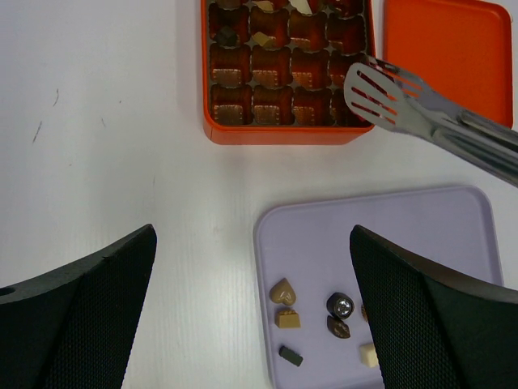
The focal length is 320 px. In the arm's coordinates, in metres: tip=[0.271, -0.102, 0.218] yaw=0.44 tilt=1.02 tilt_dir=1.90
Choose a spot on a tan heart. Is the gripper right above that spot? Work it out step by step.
Tan heart: pixel (281, 293)
Where the gripper would land: (221, 236)
Error right in the picture ≈ 0.065 m
Error up in the picture ≈ -0.062 m
Picture right, in the arm's axes = (cos(yaw), sin(yaw)) = (cos(0.44), sin(0.44)) = (0.905, 0.426)
Picture up, in the arm's axes = (-sin(yaw), cos(yaw)) = (-0.426, 0.905)
Move = error right × picture right + error up × picture up = 0.065 × (0.905, 0.426) + (-0.062) × (-0.426, 0.905) = (0.085, -0.028) m
Target = tip + move = (0.271, -0.102) + (0.085, -0.028) = (0.356, -0.130) m
Distance to move = √(0.085² + (-0.028)²) = 0.089 m
Lined up (within 0.02 m)? 0.089 ≥ 0.02, so no
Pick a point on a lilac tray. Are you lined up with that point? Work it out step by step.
Lilac tray: pixel (443, 224)
Where the gripper would land: (221, 236)
Error right in the picture ≈ 0.278 m
Error up in the picture ≈ 0.015 m
Picture right, in the arm's axes = (cos(yaw), sin(yaw)) = (cos(0.44), sin(0.44)) = (0.905, 0.426)
Picture up, in the arm's axes = (-sin(yaw), cos(yaw)) = (-0.426, 0.905)
Move = error right × picture right + error up × picture up = 0.278 × (0.905, 0.426) + 0.015 × (-0.426, 0.905) = (0.245, 0.132) m
Target = tip + move = (0.271, -0.102) + (0.245, 0.132) = (0.516, 0.030) m
Distance to move = √(0.245² + 0.132²) = 0.278 m
Lined up (within 0.02 m)? 0.278 ≥ 0.02, so no
